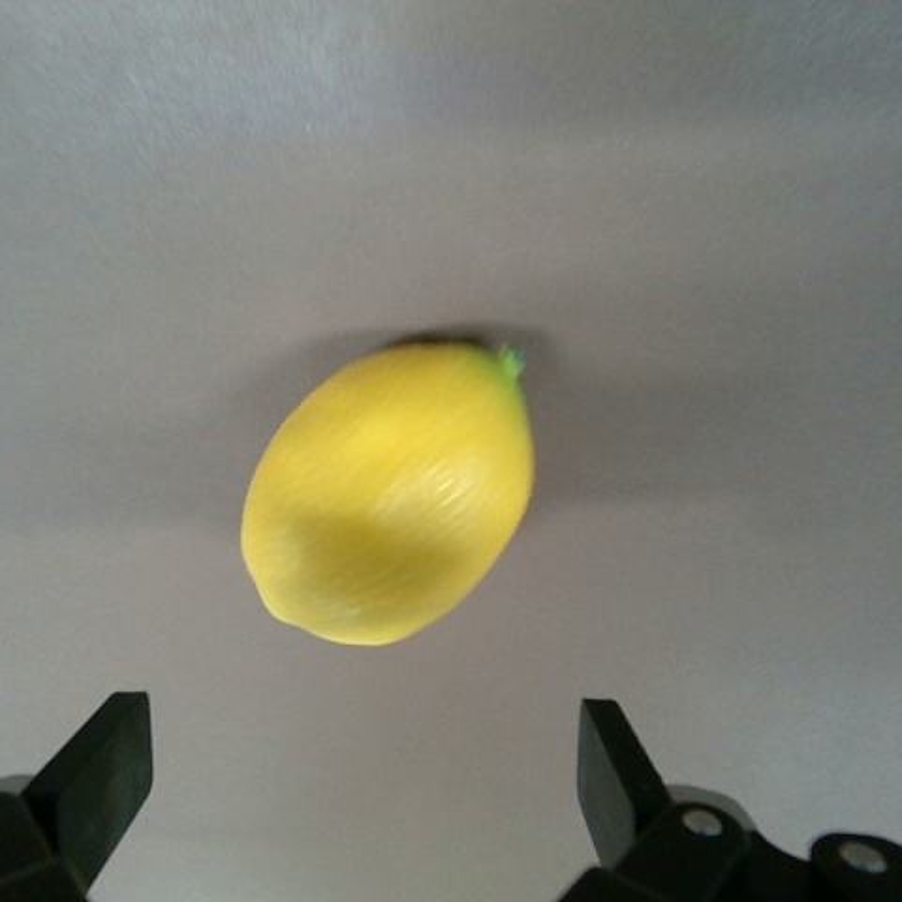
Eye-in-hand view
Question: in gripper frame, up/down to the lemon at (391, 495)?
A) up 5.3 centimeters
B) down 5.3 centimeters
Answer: A)

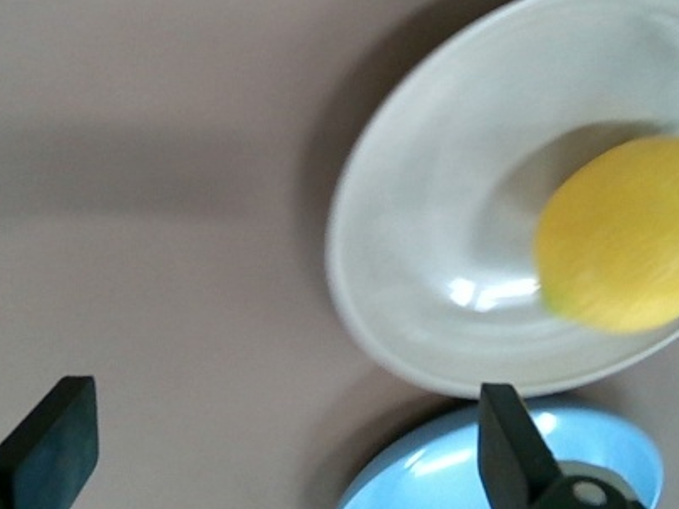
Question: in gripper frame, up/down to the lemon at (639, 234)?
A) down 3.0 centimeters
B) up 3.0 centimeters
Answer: B)

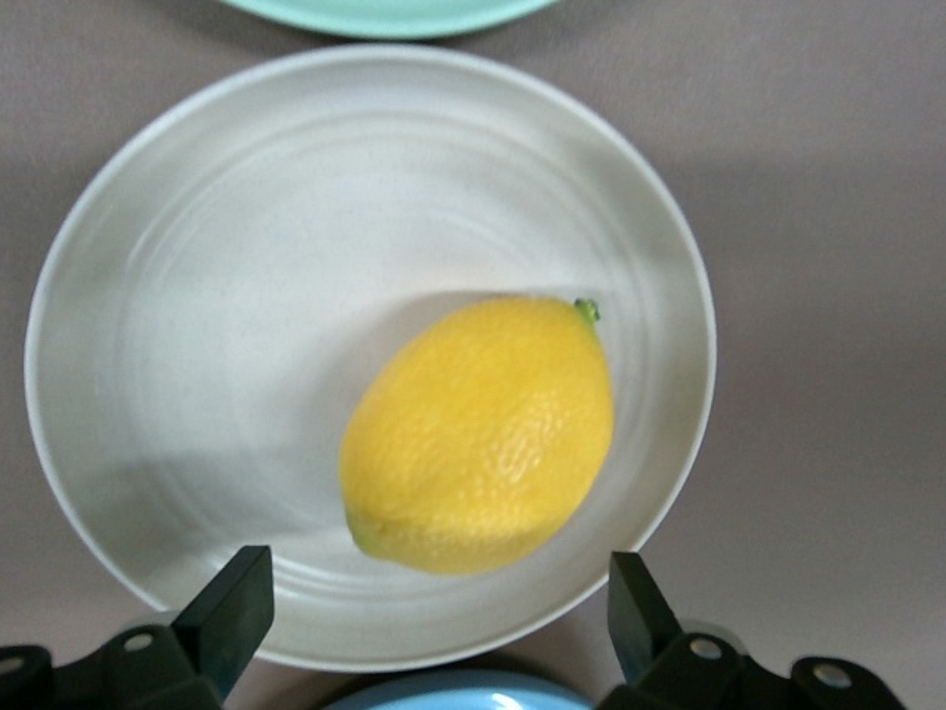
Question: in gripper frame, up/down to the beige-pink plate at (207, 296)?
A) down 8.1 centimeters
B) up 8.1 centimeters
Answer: B)

